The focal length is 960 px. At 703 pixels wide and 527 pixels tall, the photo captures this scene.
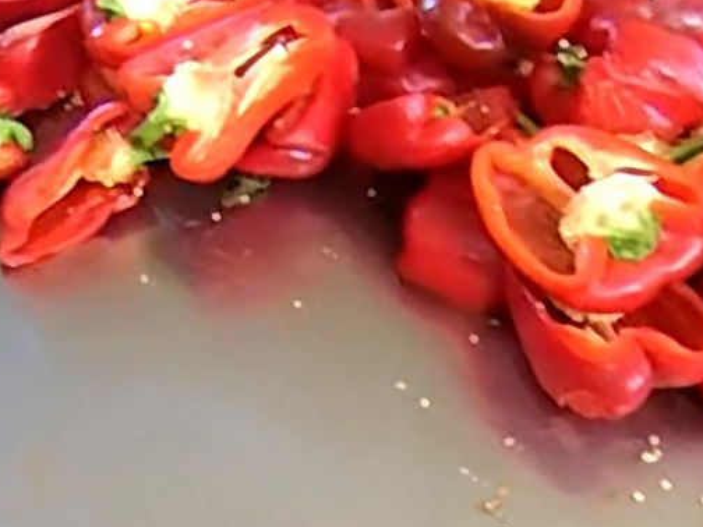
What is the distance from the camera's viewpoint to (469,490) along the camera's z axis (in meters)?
0.440

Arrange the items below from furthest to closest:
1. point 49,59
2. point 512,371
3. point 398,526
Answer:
point 49,59 > point 512,371 > point 398,526

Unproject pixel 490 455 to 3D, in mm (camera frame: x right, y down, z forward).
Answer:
(64, 88, 452)

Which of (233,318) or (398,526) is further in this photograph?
(233,318)

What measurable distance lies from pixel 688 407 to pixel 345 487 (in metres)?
0.170

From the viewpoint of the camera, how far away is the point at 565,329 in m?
0.463

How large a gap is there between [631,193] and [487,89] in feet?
0.537

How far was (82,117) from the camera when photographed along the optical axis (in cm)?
55.7

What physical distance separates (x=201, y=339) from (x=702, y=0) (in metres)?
0.369

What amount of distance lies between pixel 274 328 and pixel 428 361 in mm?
84

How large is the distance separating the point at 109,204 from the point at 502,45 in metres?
0.258

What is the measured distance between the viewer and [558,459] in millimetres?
453

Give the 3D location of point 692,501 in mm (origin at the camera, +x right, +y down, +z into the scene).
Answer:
(151, 106, 442)

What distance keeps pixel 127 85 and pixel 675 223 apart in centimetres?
30.4

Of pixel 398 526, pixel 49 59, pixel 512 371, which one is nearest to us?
pixel 398 526

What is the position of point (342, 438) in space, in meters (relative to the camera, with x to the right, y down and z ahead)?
(-0.005, 0.083, 0.462)

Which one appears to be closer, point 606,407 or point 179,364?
point 606,407

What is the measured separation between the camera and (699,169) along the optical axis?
0.522 meters

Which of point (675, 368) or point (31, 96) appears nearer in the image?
point (675, 368)

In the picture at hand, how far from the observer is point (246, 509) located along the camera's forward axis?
432 mm

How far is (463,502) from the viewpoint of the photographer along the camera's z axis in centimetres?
43.5

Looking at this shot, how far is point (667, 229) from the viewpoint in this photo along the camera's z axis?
466mm

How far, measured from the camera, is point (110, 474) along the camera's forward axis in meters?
0.455
